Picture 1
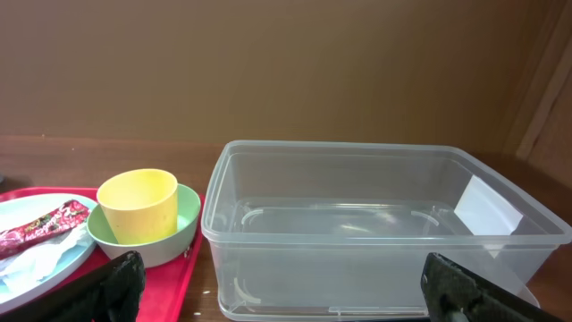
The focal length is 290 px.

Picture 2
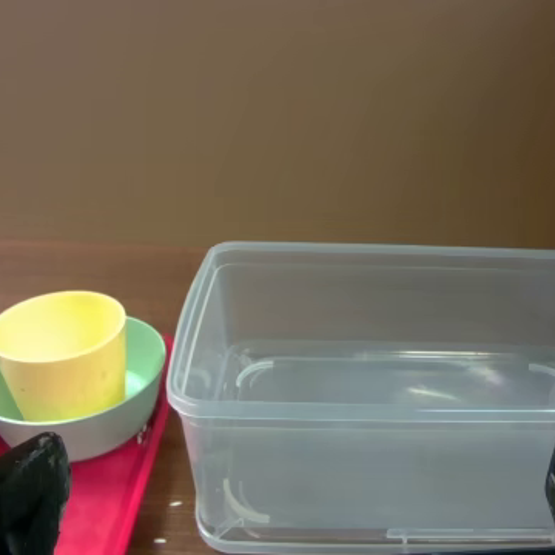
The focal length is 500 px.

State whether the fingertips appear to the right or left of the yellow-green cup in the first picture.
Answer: right
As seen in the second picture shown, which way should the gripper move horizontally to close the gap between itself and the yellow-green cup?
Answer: left
